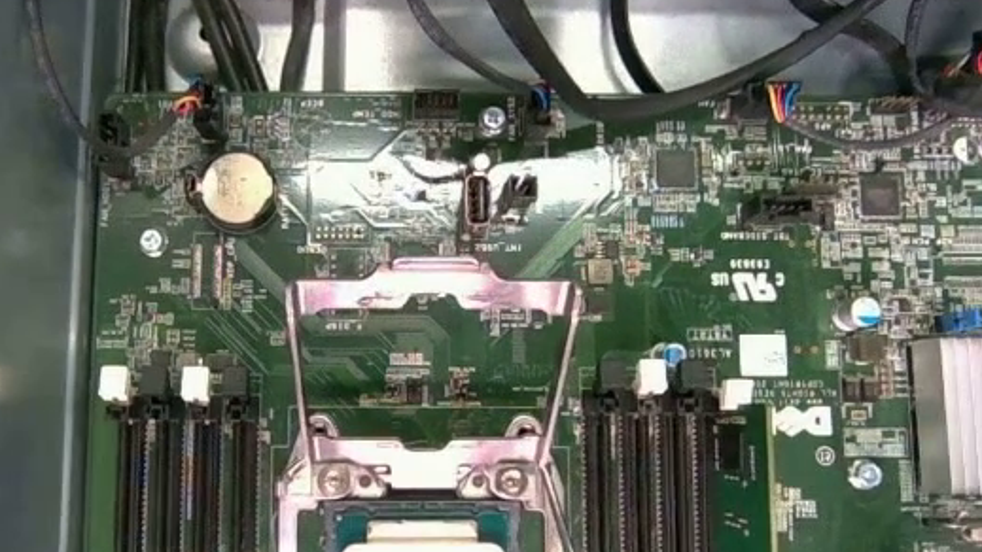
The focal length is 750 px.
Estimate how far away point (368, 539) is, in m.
0.194
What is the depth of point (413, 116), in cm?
21.2
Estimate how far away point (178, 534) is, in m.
0.197
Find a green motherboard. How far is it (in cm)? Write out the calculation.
Position in the image: (746, 276)
Endpoints: (91, 418), (917, 444)
Apparent size = √((917 - 91)² + (444 - 418)²) = 826 px
Real size ≈ 22.5 cm
Depth = focal length × real size / apparent size = 750 × 22.5 / 826 = 20.4 cm
